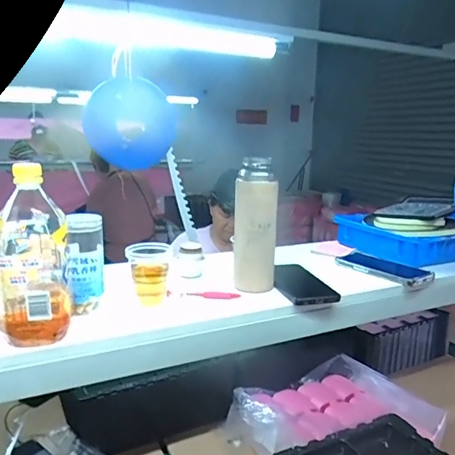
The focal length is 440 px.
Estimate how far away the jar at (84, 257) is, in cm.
60.6
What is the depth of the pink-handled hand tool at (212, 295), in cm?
67.1
